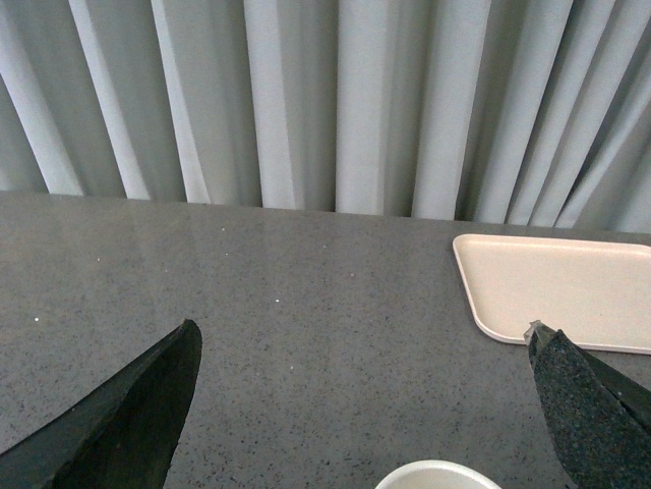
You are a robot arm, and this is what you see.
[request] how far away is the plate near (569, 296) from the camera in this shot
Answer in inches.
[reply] Its depth is about 19.7 in.
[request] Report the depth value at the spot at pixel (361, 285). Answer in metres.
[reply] 0.519 m or so.
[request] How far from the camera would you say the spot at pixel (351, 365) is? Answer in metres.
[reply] The spot at pixel (351, 365) sits about 0.404 m away.
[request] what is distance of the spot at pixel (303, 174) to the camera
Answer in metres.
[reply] The camera is 0.686 m from the spot at pixel (303, 174).
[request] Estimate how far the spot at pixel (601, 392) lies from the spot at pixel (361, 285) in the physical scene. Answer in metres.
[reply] approx 0.443 m
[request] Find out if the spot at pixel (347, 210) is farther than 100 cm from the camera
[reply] no
